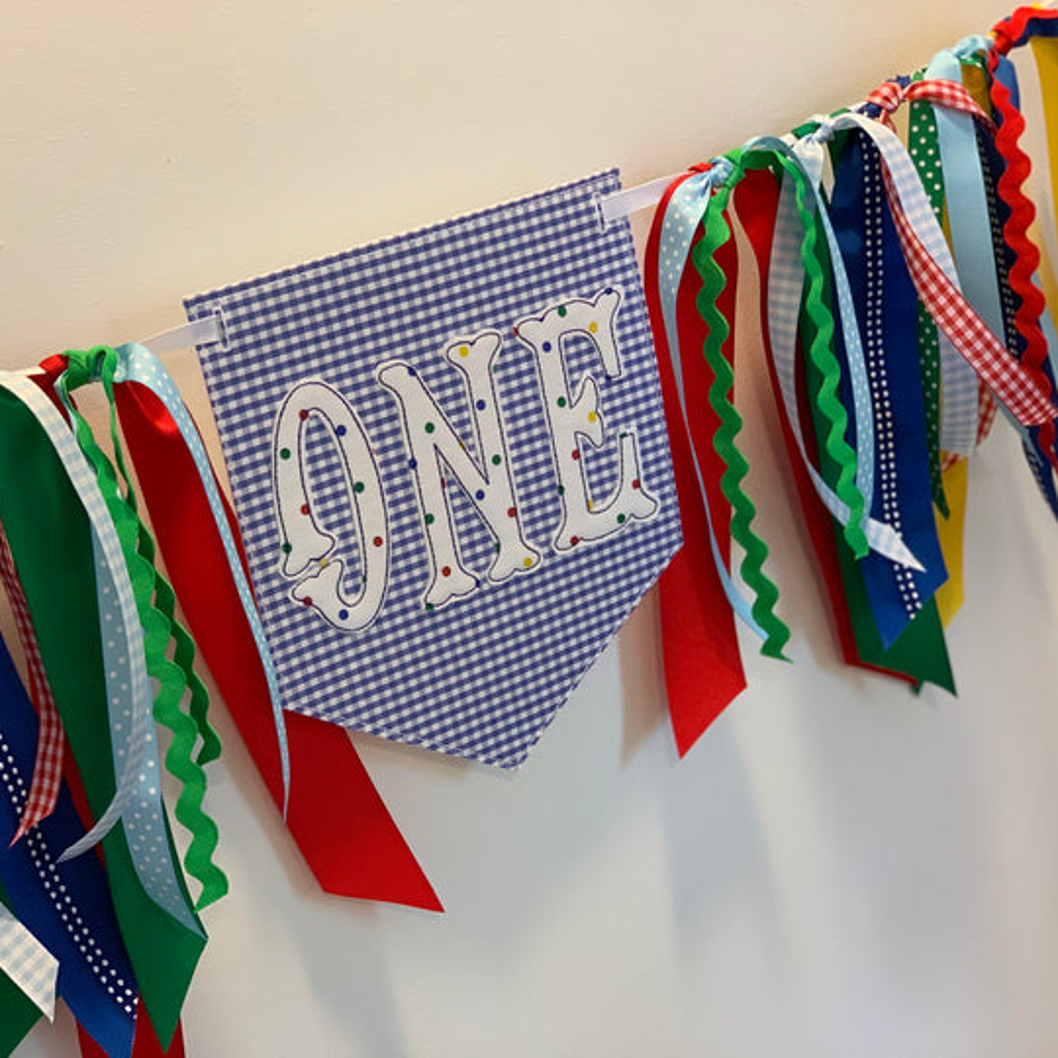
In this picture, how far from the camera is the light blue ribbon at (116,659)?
67 centimetres.
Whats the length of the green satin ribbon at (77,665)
23 centimetres.
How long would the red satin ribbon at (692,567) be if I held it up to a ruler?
22 centimetres.
